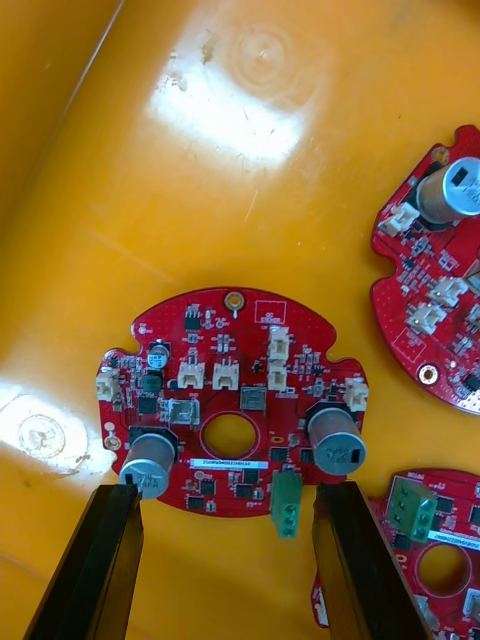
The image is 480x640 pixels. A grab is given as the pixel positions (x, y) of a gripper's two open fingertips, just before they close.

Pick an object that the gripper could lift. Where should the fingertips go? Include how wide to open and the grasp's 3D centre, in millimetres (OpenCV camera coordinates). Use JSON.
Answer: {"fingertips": [[207, 332], [207, 409]], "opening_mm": 28, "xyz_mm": [-8, 20, 128]}

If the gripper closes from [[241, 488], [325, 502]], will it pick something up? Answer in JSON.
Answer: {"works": true}

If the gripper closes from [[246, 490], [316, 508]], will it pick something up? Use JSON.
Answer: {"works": true}

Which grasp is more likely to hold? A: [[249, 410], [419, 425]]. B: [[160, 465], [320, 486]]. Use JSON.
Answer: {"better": "A", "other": "misses"}

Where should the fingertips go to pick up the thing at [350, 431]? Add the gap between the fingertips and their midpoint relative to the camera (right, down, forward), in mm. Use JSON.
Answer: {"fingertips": [[277, 412], [392, 421]], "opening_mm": 38, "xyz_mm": [34, 35, 130]}

